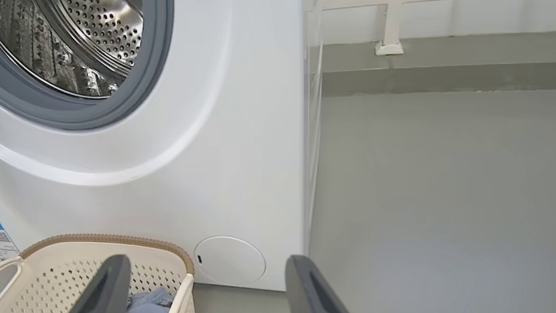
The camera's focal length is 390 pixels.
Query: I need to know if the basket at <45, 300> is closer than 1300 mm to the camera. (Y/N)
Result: Y.
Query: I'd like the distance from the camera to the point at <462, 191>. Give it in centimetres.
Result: 78.3 cm.
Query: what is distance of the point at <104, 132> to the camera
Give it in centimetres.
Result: 48.0 cm.
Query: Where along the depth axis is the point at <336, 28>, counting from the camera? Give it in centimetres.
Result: 126.0 cm.
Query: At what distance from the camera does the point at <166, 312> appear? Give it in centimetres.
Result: 47.0 cm.
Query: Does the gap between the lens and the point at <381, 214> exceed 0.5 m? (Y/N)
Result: Y.
